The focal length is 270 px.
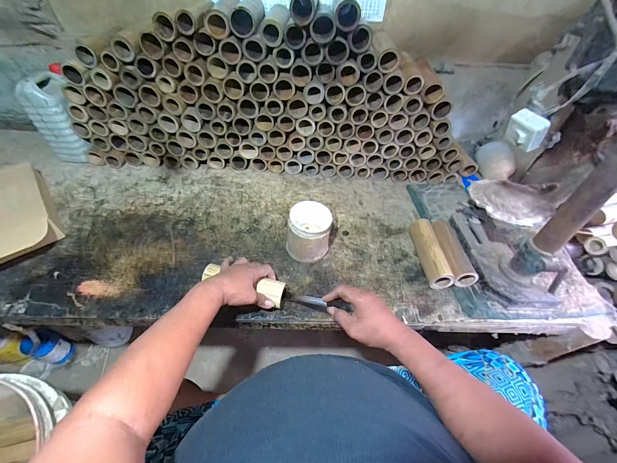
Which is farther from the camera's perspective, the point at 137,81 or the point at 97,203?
the point at 97,203

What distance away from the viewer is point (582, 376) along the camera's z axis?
78.3cm

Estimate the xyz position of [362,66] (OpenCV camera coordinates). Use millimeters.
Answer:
(134, -411, 675)

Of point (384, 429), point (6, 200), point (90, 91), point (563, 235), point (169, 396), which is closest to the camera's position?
point (384, 429)

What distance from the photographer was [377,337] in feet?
1.36

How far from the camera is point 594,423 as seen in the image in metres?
0.78

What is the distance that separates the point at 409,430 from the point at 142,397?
0.943 ft

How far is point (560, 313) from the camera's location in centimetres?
58.8

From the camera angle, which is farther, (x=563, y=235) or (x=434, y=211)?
(x=434, y=211)

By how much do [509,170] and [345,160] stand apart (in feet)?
1.70

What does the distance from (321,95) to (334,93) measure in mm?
46

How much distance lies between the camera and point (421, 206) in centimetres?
83.4

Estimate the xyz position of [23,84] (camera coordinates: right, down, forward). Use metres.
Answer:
(-0.749, -0.387, 0.712)

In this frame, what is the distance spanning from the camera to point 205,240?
700 millimetres

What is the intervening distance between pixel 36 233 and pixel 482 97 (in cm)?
130.1

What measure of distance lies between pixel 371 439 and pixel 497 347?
805 millimetres

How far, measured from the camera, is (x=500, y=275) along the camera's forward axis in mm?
614

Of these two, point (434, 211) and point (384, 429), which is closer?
point (384, 429)

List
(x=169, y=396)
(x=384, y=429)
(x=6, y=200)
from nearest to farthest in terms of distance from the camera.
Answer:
(x=384, y=429) → (x=169, y=396) → (x=6, y=200)

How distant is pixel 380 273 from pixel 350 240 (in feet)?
0.39

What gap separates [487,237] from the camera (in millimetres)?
702

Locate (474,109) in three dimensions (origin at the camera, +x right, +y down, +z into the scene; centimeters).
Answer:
(57.6, -42.3, 93.6)

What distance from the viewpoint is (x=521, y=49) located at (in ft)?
2.60
